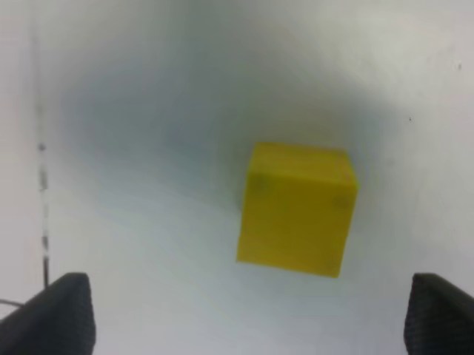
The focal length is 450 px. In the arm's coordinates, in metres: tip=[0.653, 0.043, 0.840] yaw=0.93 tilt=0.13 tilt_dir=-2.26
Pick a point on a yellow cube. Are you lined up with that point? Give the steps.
Yellow cube: pixel (301, 188)
Going straight down, the gripper lands at: (266, 208)
Gap right in the image ≈ 0.013 m
Gap up in the image ≈ 0.010 m
Image right, in the arm's axes = (cos(yaw), sin(yaw)) = (cos(0.93), sin(0.93)) = (0.598, 0.802)
Image up, in the arm's axes = (-sin(yaw), cos(yaw)) = (-0.802, 0.598)
Move = gap right × image right + gap up × image up = 0.013 × (0.598, 0.802) + 0.010 × (-0.802, 0.598) = (0.000, 0.016) m
Goal = tip + move = (0.653, 0.043) + (0.000, 0.016) = (0.653, 0.059) m
Length of the move = √(0.000² + 0.016²) = 0.016 m
Lined up (within 0.02 m)? 0.016 < 0.02, so yes
